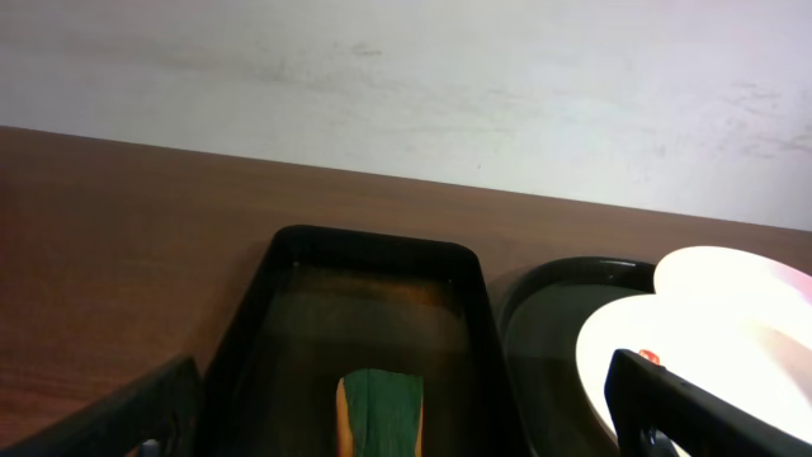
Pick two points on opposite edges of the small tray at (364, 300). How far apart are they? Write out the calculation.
Real size ≈ 19.0 cm
Edge pixels: (223, 340), (499, 340)
Apparent size = 499 − 223 = 276 px
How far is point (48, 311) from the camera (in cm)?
30.6
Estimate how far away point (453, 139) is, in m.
0.598
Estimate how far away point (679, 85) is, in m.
0.567
